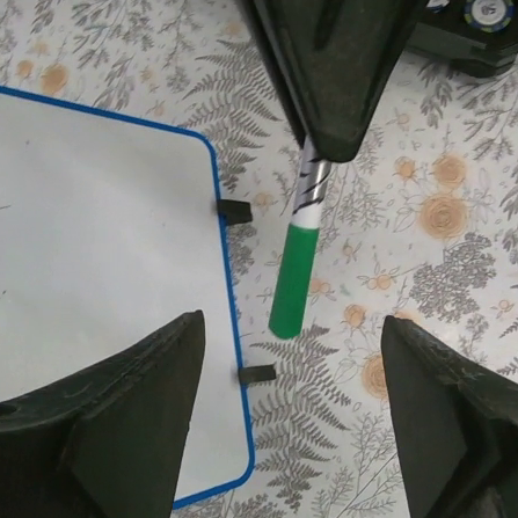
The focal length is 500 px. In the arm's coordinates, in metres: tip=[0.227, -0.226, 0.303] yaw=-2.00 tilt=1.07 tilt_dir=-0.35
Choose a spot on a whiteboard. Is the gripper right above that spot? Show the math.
Whiteboard: pixel (80, 262)
Going straight down, the gripper lands at: (302, 335)
Error right in the image ≈ -0.171 m
Error up in the image ≈ 0.058 m
Image right, in the arm's axes = (cos(yaw), sin(yaw)) = (cos(-2.00), sin(-2.00)) = (-0.416, -0.909)
Image up, in the arm's axes = (-sin(yaw), cos(yaw)) = (0.909, -0.416)
Move = error right · image right + error up · image up = -0.171 · (-0.416, -0.909) + 0.058 · (0.909, -0.416) = (0.124, 0.131) m
Target = tip + move = (0.227, -0.226) + (0.124, 0.131) = (0.351, -0.095) m
Distance to move = √(0.124² + 0.131²) = 0.180 m
Lined up (within 0.02 m)? 0.180 ≥ 0.02, so no
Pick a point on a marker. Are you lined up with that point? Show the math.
Marker: pixel (294, 274)
Going straight down, the gripper lands at: (302, 335)
Error right in the image ≈ -0.001 m
Error up in the image ≈ 0.021 m
Image right, in the arm's axes = (cos(yaw), sin(yaw)) = (cos(-2.00), sin(-2.00)) = (-0.416, -0.909)
Image up, in the arm's axes = (-sin(yaw), cos(yaw)) = (0.909, -0.416)
Move = error right · image right + error up · image up = -0.001 · (-0.416, -0.909) + 0.021 · (0.909, -0.416) = (0.020, -0.008) m
Target = tip + move = (0.227, -0.226) + (0.020, -0.008) = (0.247, -0.234) m
Distance to move = √(0.020² + (-0.008)²) = 0.022 m
Lined up (within 0.02 m)? 0.022 ≥ 0.02, so no
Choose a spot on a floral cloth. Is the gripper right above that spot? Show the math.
Floral cloth: pixel (451, 216)
Going straight down, the gripper lands at: (302, 335)
Error right in the image ≈ 0.100 m
Error up in the image ≈ 0.117 m
Image right, in the arm's axes = (cos(yaw), sin(yaw)) = (cos(-2.00), sin(-2.00)) = (-0.416, -0.909)
Image up, in the arm's axes = (-sin(yaw), cos(yaw)) = (0.909, -0.416)
Move = error right · image right + error up · image up = 0.100 · (-0.416, -0.909) + 0.117 · (0.909, -0.416) = (0.065, -0.140) m
Target = tip + move = (0.227, -0.226) + (0.065, -0.140) = (0.292, -0.366) m
Distance to move = √(0.065² + (-0.140)²) = 0.154 m
Lined up (within 0.02 m)? 0.154 ≥ 0.02, so no
